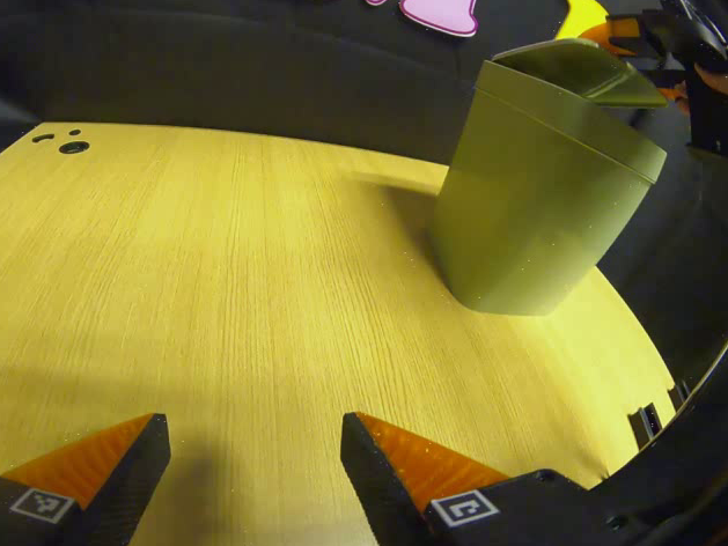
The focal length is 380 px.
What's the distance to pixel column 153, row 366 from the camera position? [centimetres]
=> Looks like 23.7 cm.
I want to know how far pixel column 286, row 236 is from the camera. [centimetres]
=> The depth is 42.6 cm.
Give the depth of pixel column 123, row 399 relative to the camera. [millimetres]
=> The camera is 206 mm from pixel column 123, row 399.
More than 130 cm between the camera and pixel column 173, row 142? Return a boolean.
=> False
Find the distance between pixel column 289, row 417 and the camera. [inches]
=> About 9.8 in.
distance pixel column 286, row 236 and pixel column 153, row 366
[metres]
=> The distance is about 0.239 m.
